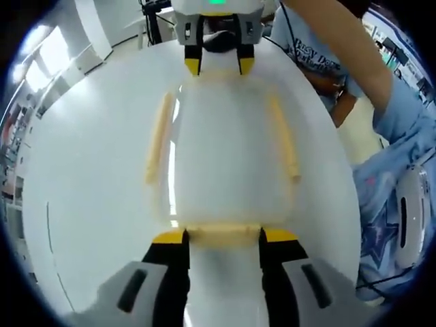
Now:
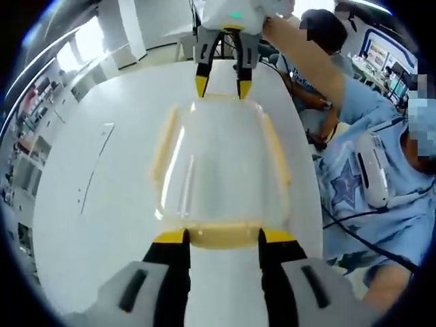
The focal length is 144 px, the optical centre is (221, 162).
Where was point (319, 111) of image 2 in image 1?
[327, 98]
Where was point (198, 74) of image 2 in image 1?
moved
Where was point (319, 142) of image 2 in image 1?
hidden
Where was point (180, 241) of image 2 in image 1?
on the gripper
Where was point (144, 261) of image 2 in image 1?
on the gripper
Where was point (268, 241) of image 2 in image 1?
on the gripper
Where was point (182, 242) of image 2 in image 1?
on the gripper
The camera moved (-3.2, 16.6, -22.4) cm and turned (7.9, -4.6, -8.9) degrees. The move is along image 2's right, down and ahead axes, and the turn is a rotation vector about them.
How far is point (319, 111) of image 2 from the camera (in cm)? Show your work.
Match in image 1: (327, 98)
Lens distortion: too large to triangulate
Depth by eye ~ 69.6 cm
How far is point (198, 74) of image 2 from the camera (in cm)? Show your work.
Match in image 1: it moved, so can't triangulate
Depth by eye ~ 19.5 cm
